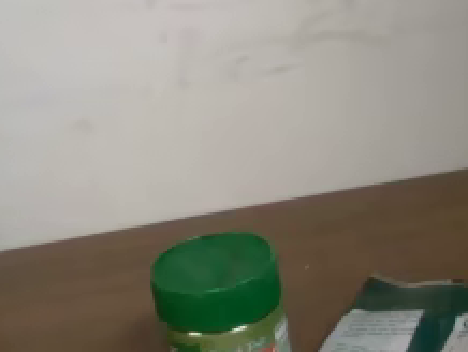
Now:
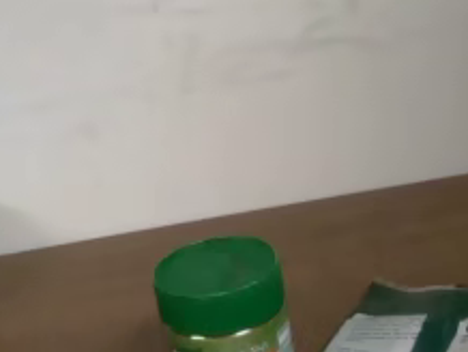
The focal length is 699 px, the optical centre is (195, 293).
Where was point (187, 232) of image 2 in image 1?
[185, 228]
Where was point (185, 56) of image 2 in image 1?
[182, 52]
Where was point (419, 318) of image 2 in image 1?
[416, 314]
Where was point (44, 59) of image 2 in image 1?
[40, 54]
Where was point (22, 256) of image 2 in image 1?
[19, 253]
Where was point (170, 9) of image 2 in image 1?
[167, 4]
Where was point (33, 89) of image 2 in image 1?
[29, 84]
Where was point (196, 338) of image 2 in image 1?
[193, 334]
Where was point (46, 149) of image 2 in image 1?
[42, 145]
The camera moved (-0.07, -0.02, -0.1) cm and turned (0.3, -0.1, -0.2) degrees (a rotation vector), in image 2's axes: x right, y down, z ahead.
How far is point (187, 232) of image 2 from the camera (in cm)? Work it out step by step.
Same point in image 1: (185, 228)
Lens distortion: small
Without the rotation = (185, 228) rotated by (-0.3, 0.1, 0.2) degrees = (186, 232)
Shift in x = 186 - 187 = -1 px, too small to triangulate
Depth ~ 61.5 cm
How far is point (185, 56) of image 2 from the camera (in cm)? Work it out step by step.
Same point in image 1: (182, 52)
Lens distortion: small
Without the rotation = (182, 52) rotated by (-0.3, 0.1, 0.2) degrees = (184, 56)
Shift in x = 184 - 185 = -1 px, too small to triangulate
Depth ~ 56.7 cm
